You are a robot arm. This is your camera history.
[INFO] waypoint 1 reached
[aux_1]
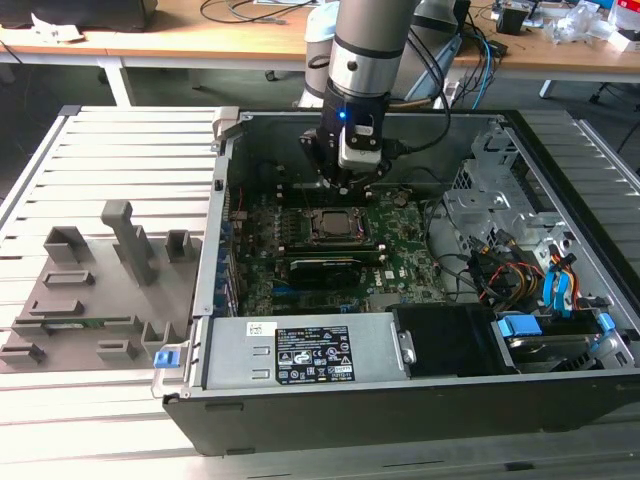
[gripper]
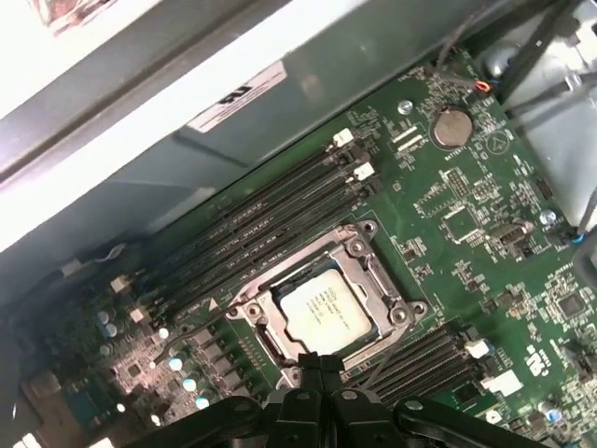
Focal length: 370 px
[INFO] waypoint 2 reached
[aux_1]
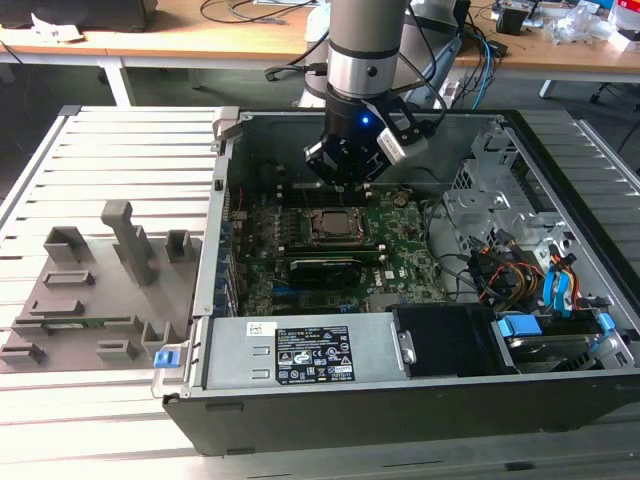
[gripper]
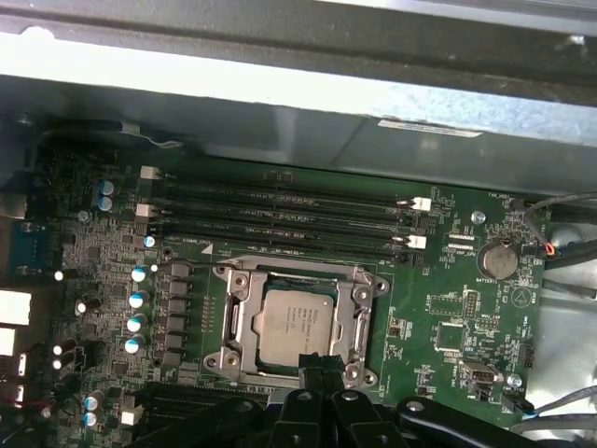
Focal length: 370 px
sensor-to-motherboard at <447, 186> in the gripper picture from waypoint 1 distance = 21 centimeters
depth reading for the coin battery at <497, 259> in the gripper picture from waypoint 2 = 21 centimeters
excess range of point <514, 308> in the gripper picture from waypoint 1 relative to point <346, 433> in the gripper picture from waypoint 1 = 12 centimeters
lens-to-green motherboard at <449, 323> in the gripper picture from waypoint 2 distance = 22 centimeters
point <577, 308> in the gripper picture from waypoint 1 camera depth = 21 centimeters
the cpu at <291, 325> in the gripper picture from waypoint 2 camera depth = 21 centimeters
